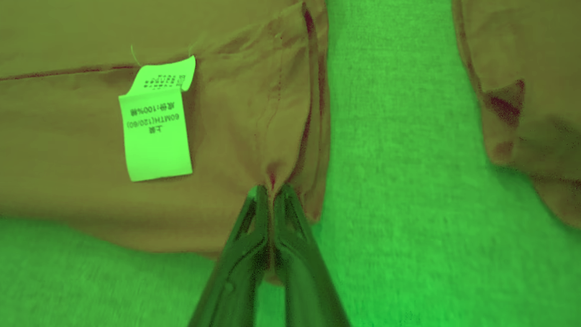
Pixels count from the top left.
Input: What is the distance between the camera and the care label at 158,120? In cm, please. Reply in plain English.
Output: I'd say 11.4 cm.
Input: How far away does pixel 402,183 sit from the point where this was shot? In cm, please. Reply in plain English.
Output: 11.5 cm or so.
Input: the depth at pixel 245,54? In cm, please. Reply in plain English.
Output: It's 14.3 cm away.
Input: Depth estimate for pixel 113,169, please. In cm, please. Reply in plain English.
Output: About 12.0 cm.
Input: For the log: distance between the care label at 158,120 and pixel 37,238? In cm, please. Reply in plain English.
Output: I get 6.9 cm.
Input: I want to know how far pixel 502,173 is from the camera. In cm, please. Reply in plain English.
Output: Approximately 11.5 cm.
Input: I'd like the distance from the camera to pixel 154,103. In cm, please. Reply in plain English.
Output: 11.4 cm or so.
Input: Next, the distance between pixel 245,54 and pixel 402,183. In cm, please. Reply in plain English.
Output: Looks like 8.9 cm.
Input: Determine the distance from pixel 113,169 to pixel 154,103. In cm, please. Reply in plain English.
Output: I'd say 3.3 cm.
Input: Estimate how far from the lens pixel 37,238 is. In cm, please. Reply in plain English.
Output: 11.3 cm.
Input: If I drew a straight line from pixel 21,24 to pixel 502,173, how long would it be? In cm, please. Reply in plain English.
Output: 27.8 cm
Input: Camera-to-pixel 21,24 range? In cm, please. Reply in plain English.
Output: It's roughly 18.5 cm from the lens.
